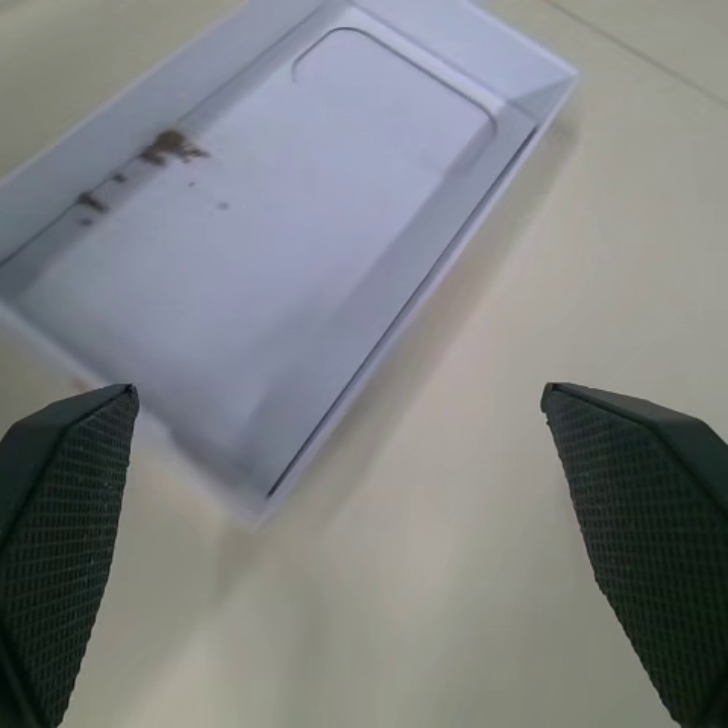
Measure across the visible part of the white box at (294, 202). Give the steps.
Real span ≈ 12.7 cm
Edge pixels: (138, 79), (422, 303)
Span in pixels = √((422 - 138)² + (303 - 79)²) = 362 px
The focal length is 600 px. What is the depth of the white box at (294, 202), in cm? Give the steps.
Depth = focal length · real span / span in pixels = 600 · 12.7 / 362 = 21.0 cm
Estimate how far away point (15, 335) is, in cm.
16.6
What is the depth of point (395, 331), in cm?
18.8
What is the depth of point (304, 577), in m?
0.154
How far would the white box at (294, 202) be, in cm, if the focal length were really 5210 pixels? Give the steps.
Depth = focal length · real span / span in pixels = 5210 · 12.7 / 362 = 182.8 cm
